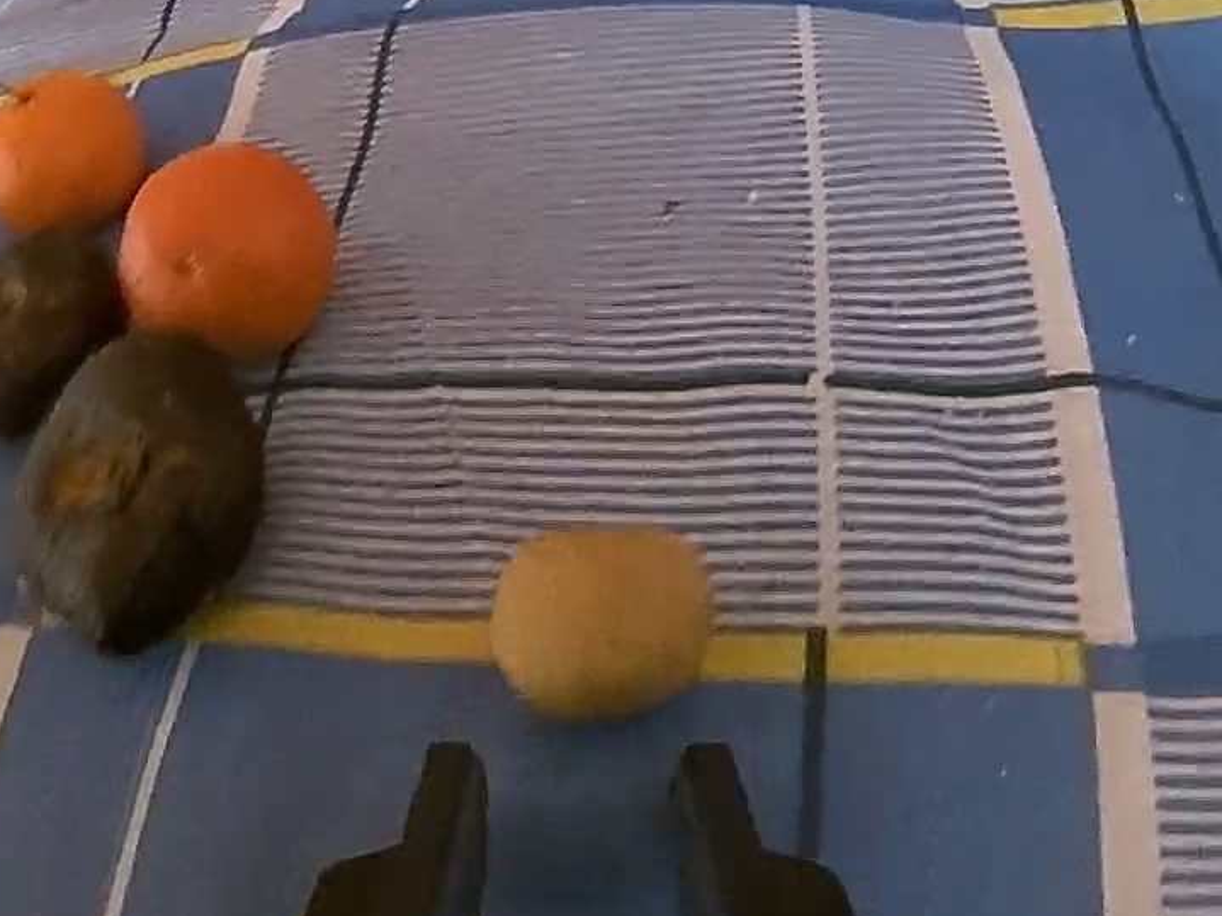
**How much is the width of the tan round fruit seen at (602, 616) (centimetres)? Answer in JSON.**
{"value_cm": 2.7}

